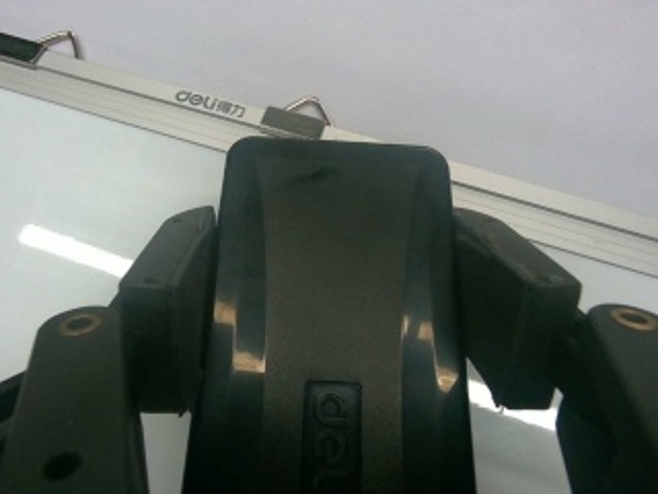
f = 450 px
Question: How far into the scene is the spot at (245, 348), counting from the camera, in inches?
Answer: I'd say 3.1 in.

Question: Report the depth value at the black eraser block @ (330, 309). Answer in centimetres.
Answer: The black eraser block @ (330, 309) sits about 8.2 cm away.

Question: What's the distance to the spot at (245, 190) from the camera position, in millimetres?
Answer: It's roughly 94 mm from the lens.

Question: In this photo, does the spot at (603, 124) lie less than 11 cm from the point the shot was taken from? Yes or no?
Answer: No

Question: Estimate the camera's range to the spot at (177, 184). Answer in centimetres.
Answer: Somewhere near 12.6 cm.

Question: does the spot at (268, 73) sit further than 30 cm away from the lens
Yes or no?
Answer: No

